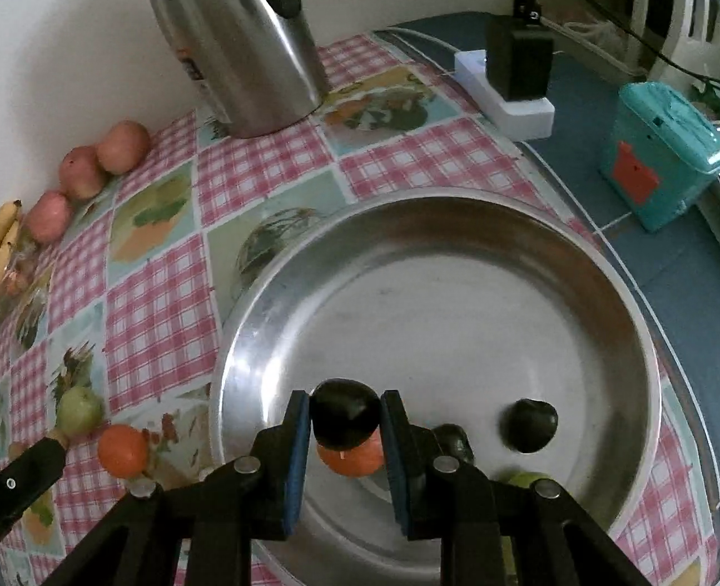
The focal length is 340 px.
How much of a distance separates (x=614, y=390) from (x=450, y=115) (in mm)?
236

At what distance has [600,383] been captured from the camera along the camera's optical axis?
14.3cm

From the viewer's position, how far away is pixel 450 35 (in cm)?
32.5

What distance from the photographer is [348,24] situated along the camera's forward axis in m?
0.347

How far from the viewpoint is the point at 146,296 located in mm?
242

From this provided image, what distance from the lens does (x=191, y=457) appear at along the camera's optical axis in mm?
179

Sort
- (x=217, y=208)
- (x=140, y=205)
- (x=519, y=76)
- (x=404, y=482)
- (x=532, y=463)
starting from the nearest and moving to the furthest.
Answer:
(x=404, y=482) → (x=532, y=463) → (x=519, y=76) → (x=217, y=208) → (x=140, y=205)

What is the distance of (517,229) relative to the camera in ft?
0.565

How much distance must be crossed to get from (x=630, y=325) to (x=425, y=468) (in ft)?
0.441

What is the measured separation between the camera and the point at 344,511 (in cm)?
15.0

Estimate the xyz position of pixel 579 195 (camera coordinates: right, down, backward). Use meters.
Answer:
(0.157, -0.072, -0.201)

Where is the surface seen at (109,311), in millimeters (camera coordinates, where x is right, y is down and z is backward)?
(-224, 14, -245)

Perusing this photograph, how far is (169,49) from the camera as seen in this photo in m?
0.291

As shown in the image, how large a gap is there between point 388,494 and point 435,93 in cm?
31.3

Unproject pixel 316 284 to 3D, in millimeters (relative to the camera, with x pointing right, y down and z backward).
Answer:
(-25, -5, -196)

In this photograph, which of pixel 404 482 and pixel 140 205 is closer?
pixel 404 482

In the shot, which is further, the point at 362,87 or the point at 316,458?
the point at 362,87

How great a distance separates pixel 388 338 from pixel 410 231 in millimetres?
63

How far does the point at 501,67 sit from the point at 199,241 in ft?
0.883

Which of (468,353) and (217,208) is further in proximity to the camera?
(217,208)

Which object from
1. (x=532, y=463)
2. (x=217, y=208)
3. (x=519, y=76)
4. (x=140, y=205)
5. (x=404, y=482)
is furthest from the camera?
(x=140, y=205)

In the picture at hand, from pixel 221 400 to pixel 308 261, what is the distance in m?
0.090

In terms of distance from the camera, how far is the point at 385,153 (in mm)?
246
